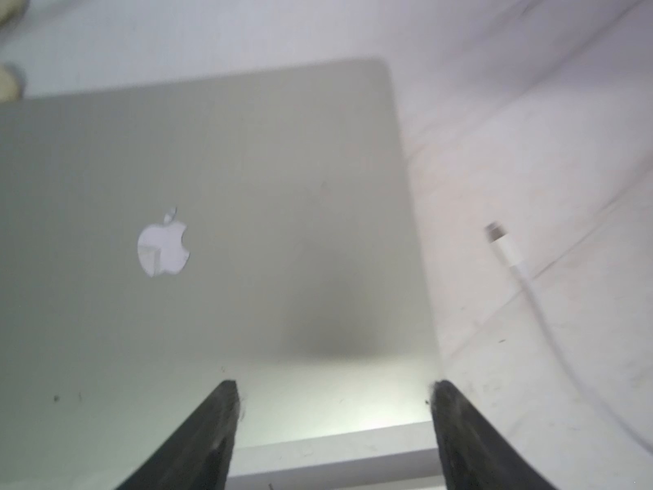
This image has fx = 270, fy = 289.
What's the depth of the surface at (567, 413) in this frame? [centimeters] 15.8cm
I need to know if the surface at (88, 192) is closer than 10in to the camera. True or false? true
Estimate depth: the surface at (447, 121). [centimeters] 20.0cm
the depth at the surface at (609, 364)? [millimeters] 162mm
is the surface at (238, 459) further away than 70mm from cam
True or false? true
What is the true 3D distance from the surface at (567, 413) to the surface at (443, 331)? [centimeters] 8.4cm
